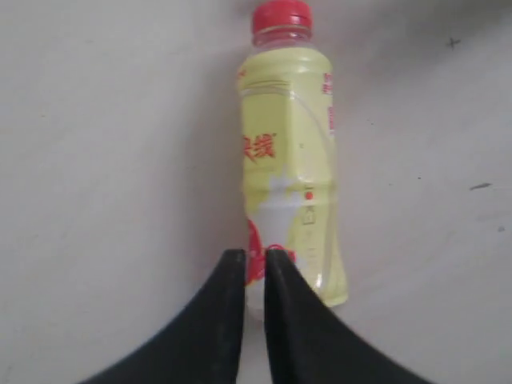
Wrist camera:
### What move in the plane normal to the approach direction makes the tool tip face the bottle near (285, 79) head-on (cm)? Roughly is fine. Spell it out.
two centimetres right, then four centimetres up

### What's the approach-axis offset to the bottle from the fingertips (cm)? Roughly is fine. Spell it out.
fourteen centimetres

